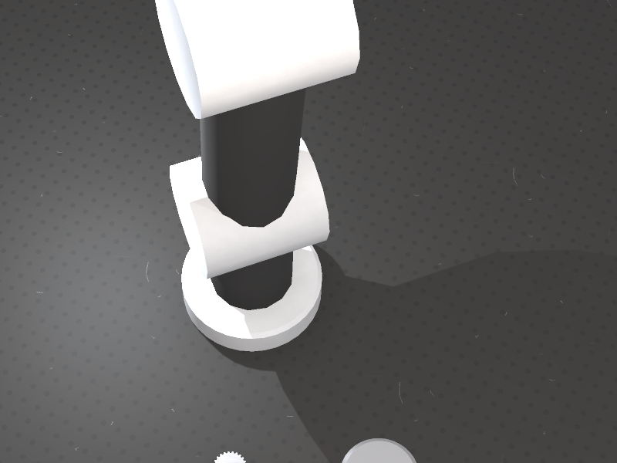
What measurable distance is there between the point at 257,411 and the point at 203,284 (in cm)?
13.4

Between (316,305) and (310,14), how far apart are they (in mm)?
460

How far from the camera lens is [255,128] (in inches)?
36.42

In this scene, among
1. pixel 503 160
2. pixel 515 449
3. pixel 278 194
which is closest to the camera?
pixel 278 194

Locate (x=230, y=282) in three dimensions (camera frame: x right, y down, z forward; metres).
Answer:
(-0.073, 0.047, 1.174)

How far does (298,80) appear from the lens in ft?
2.815

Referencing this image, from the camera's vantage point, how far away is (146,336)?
123.5 cm

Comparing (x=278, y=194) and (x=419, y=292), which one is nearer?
(x=278, y=194)

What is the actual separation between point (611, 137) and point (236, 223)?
0.498m

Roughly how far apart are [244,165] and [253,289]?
22.9 centimetres

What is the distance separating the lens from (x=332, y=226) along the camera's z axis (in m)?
1.304

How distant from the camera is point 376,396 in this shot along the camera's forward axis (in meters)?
1.206

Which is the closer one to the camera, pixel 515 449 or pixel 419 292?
pixel 515 449

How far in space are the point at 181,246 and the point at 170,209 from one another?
0.047 metres

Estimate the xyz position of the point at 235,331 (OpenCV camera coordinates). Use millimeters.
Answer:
(-69, 95, 1200)

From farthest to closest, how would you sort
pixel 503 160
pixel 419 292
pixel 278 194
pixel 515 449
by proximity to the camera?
pixel 503 160 > pixel 419 292 > pixel 515 449 > pixel 278 194

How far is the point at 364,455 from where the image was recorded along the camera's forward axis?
1.045 meters

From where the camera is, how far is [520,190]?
133.1cm

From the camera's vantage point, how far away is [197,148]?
4.438 feet

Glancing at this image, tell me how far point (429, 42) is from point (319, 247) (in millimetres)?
299

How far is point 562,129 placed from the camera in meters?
1.374

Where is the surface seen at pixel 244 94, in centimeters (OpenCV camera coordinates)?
(-4.3, -9.2, 84.7)
